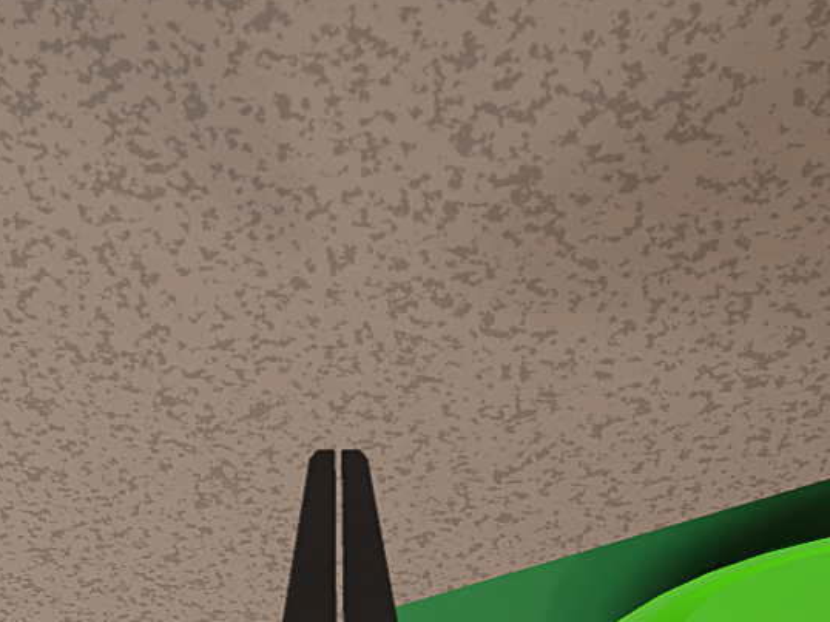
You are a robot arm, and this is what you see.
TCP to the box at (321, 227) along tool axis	3.0 centimetres.
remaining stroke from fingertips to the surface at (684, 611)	6.2 centimetres.
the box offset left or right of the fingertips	Left by 0.2 centimetres.
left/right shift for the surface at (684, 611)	Right by 11.4 centimetres.
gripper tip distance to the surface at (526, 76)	5.5 centimetres.
